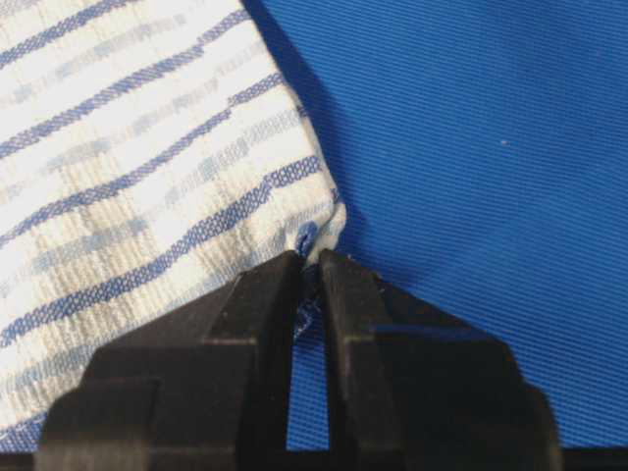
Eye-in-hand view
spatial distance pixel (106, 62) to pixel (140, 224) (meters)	0.05
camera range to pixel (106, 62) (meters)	0.19
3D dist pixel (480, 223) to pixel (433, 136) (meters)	0.03
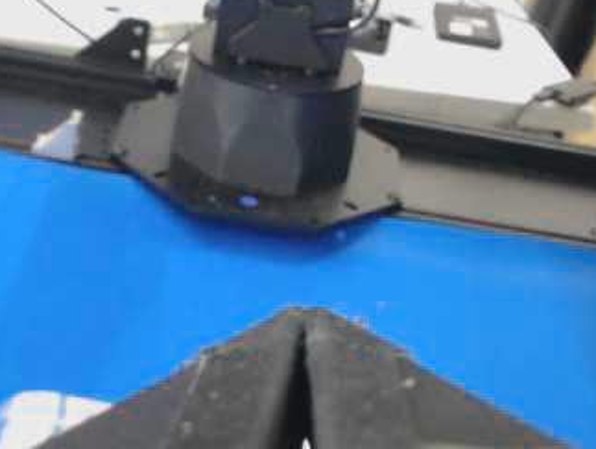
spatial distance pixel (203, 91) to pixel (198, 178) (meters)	0.06
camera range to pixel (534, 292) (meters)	0.78
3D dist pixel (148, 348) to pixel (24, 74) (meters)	0.38
